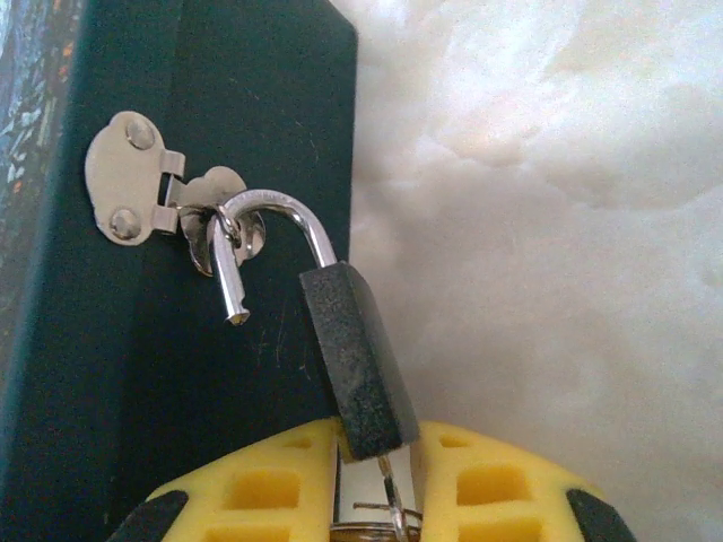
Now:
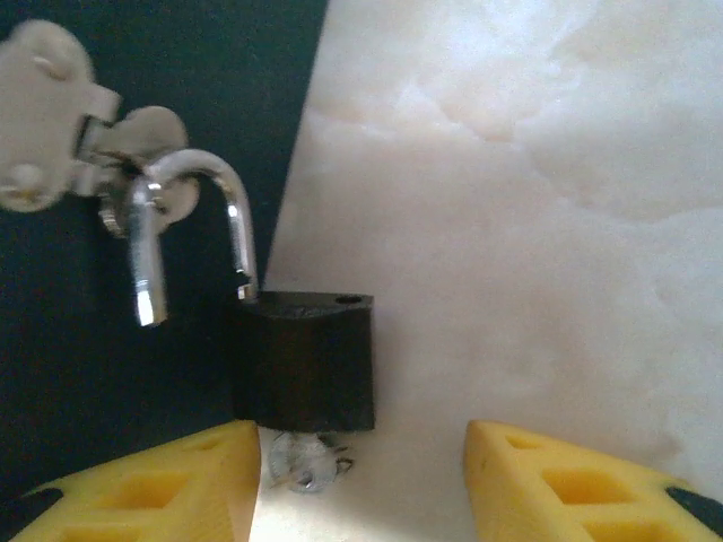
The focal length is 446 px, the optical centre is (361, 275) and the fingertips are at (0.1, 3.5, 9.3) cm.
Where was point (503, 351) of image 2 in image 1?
[550, 365]
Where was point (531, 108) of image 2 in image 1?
[533, 129]
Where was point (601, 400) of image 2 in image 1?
[663, 406]
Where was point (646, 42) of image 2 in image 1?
[633, 40]
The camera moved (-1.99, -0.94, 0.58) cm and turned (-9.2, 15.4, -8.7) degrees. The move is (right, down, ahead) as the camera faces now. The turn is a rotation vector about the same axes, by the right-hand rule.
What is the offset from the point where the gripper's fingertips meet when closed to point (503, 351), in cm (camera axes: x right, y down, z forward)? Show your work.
In image 1: (550, 365)
Lens distortion: small
With the camera's turn undone = (550, 365) rotated by (9.2, -15.4, 8.7) degrees = (409, 305)
Parallax in x = 409 − 503 = -94 px
Pixels from centre = 409 − 361 = 48 px
Depth = (focal length × move right − pixels from centre × move ahead) ÷ parallax = (446 × (-1.99) − 48 × 0.58) ÷ (-94) = (-887.54 − 27.84) ÷ (-94) = -915.38 ÷ (-94) = 9.7 cm
Right of the camera = (x − centre x) × depth ÷ focal length = (503 − 361) × 9.7 ÷ 446 = 3.1 cm
Down from the camera = (y − centre y) × depth ÷ focal length = (351 − 275) × 9.7 ÷ 446 = 1.7 cm
From the fingertips = (right, down, depth) − fingertips = (3.1, 1.7, 9.7) − (0.1, 3.5, 9.3) = (3.0, -1.8, 0.4) cm
Between the fingers? maybe
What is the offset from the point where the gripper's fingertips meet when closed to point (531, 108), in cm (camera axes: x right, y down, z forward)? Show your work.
In image 1: (533, 129)
Lens distortion: small
With the camera's turn undone = (533, 129) rotated by (9.2, -15.4, 8.7) degrees = (437, 78)
Parallax in x = 437 − 531 = -94 px
Pixels from centre = 437 − 361 = 76 px
Depth = (focal length × move right − pixels from centre × move ahead) ÷ parallax = (446 × (-1.99) − 76 × 0.58) ÷ (-94) = (-887.54 − 44.08) ÷ (-94) = -931.62 ÷ (-94) = 9.9 cm
Right of the camera = (x − centre x) × depth ÷ focal length = (531 − 361) × 9.9 ÷ 446 = 3.8 cm
Down from the camera = (y − centre y) × depth ÷ focal length = (108 − 275) × 9.9 ÷ 446 = -3.7 cm
From the fingertips = (right, down, depth) − fingertips = (3.8, -3.7, 9.9) − (0.1, 3.5, 9.3) = (3.7, -7.2, 0.6) cm
Between the fingers? no
